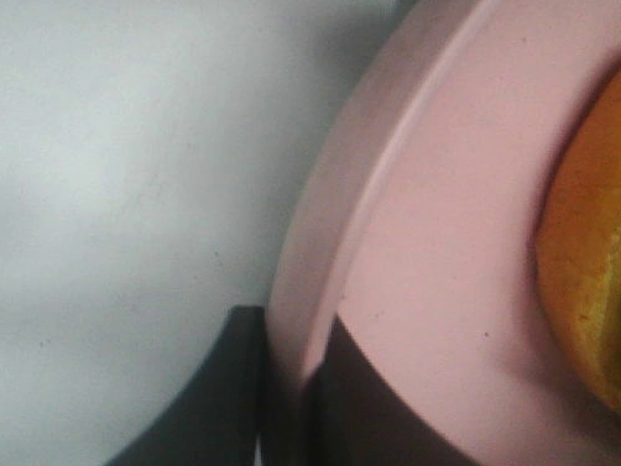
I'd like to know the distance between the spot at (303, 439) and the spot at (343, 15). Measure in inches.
6.5 inches
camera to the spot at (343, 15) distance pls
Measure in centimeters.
21.7 centimeters
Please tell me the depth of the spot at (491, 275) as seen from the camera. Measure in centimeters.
14.8 centimeters
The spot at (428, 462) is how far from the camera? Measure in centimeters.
7.1 centimeters
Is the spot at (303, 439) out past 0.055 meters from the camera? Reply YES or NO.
YES
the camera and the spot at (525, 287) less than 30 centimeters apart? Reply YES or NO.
YES
